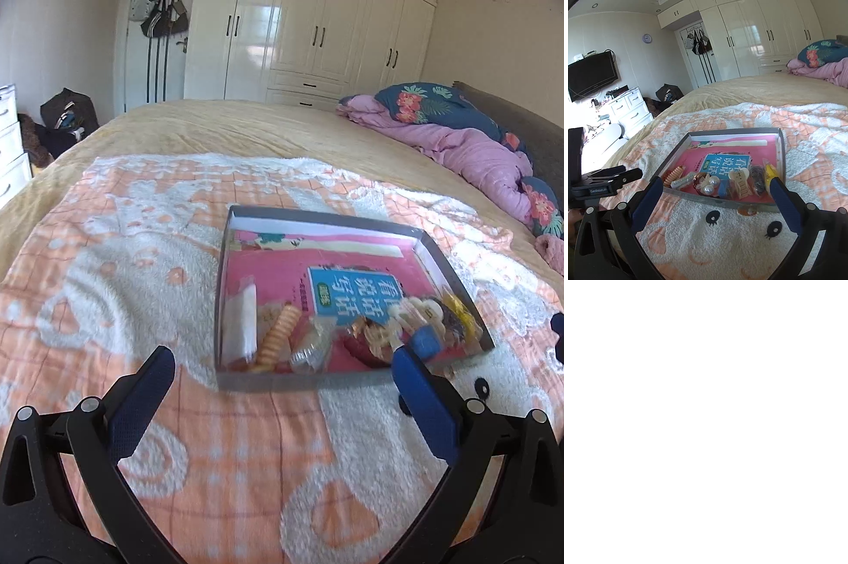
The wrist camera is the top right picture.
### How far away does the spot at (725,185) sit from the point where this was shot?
8.8 in

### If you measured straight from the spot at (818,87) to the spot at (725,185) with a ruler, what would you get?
38.1 in

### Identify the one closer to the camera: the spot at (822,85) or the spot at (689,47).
the spot at (822,85)

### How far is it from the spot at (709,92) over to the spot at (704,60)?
92.6 in

